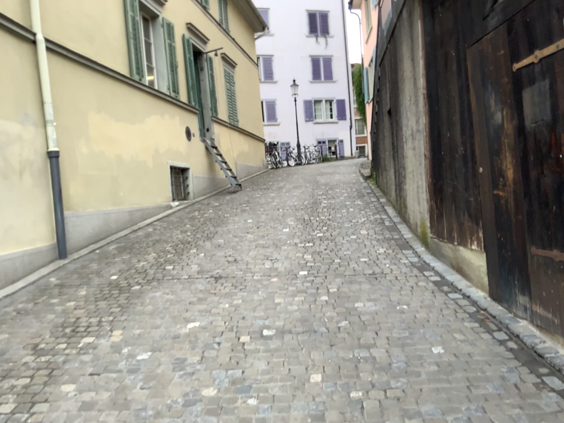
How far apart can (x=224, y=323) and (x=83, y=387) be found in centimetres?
119

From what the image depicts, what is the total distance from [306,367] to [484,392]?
1044mm

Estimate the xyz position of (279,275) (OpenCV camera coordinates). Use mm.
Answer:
(27, 675, 4926)

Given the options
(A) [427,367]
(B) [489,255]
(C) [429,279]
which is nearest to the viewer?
(A) [427,367]

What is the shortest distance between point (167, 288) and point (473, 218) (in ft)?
9.83

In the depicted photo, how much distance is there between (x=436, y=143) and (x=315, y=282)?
1942mm

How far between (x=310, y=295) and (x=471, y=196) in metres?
1.68

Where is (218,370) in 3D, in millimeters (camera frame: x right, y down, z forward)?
(-383, 1027, 3014)

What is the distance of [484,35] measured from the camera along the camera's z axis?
359 centimetres

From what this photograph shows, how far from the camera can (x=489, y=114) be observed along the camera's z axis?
364cm

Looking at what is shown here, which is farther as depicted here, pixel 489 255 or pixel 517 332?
pixel 489 255

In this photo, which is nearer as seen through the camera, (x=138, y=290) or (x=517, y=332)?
(x=517, y=332)

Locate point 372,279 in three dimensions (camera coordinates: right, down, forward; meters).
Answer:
(0.94, 0.67, 4.58)

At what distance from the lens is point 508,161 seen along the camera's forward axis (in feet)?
11.2

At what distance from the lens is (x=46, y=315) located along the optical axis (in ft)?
14.0

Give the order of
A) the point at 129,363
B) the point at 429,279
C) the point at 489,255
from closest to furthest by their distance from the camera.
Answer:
1. the point at 129,363
2. the point at 489,255
3. the point at 429,279

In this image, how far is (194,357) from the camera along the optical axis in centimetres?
320

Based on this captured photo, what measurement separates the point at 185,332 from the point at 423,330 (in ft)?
5.91

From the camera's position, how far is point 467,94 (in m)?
4.00

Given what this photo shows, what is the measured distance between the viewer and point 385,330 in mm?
3465

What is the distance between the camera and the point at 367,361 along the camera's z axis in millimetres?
3023

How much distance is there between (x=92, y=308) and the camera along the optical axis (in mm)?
4297
